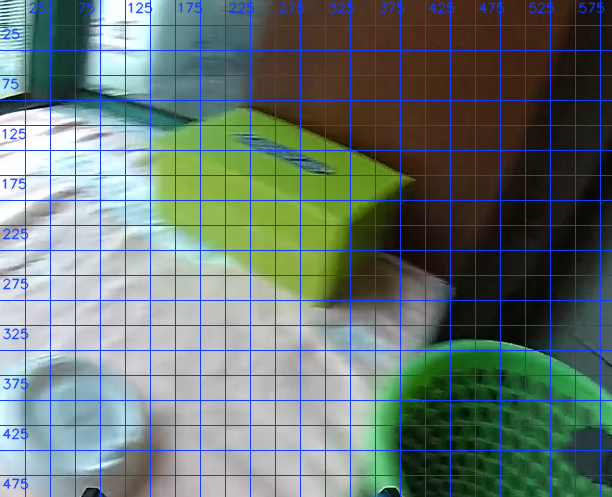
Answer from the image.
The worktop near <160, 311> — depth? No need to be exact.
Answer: 14 in
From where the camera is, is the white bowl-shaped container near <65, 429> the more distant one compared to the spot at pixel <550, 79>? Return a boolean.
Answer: false
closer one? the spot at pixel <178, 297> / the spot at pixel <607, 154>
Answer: the spot at pixel <178, 297>
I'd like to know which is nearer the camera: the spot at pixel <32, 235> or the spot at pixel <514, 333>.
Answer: the spot at pixel <32, 235>
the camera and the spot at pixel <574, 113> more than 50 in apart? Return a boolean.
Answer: false
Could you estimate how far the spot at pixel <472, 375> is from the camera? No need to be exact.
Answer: 15 in
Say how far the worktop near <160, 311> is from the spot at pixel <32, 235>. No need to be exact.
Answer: 7 in
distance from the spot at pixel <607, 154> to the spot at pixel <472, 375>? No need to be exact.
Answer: 21 in
